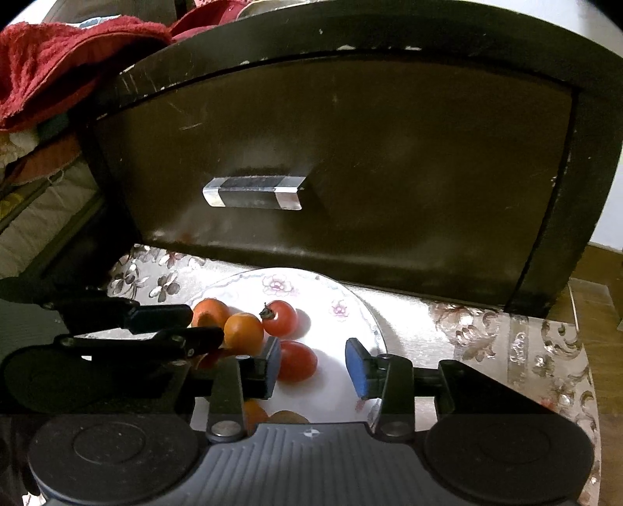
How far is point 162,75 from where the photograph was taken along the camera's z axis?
16.7 centimetres

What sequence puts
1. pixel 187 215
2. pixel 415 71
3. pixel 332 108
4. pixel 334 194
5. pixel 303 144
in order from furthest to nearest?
pixel 187 215, pixel 334 194, pixel 303 144, pixel 332 108, pixel 415 71

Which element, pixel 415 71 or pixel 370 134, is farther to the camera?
pixel 370 134

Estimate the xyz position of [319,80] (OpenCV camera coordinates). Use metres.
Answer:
(0.004, -0.120, 0.149)

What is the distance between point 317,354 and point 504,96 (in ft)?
0.70

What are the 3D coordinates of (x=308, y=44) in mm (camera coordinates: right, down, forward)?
(-3, -136, 130)

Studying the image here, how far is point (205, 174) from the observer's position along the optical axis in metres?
0.24

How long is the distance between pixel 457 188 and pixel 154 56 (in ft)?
0.83

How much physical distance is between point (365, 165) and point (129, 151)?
0.808 feet

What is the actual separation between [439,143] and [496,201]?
0.186 feet

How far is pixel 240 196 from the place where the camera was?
0.714ft

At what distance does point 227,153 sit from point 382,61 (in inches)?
5.51

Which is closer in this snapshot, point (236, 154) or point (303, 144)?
point (303, 144)

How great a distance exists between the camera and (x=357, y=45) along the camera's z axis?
0.12 metres

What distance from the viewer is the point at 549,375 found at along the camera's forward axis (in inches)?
6.25

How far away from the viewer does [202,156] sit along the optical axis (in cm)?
22.2

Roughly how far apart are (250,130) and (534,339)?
27.8cm

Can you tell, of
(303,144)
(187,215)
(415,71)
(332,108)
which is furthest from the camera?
(187,215)

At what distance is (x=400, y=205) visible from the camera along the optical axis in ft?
0.64

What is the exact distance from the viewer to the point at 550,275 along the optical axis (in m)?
0.18

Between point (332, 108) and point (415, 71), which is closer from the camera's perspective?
point (415, 71)

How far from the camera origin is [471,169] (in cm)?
15.5

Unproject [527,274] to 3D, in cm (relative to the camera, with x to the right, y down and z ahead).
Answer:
(17.3, -0.1, 18.7)
